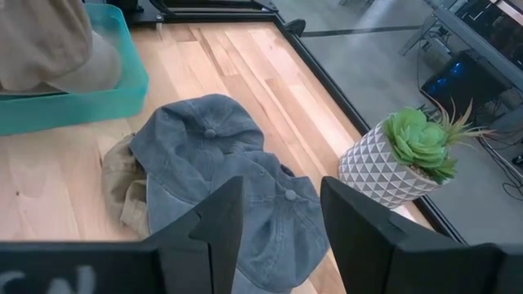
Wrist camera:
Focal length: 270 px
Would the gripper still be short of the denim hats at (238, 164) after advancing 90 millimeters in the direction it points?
yes
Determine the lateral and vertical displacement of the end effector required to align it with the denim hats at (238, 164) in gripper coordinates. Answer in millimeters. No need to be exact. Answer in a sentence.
Move the gripper 39 millimeters left and 84 millimeters down.
